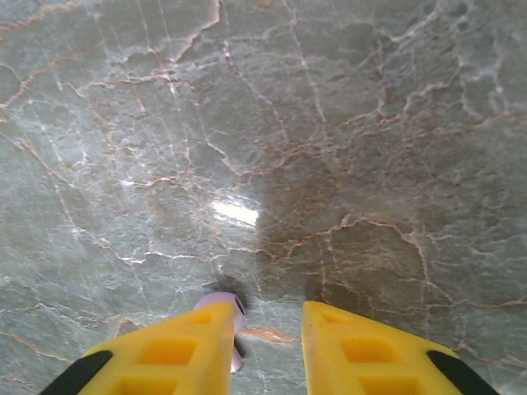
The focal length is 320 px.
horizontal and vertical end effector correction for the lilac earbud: 1 cm to the left; 1 cm down
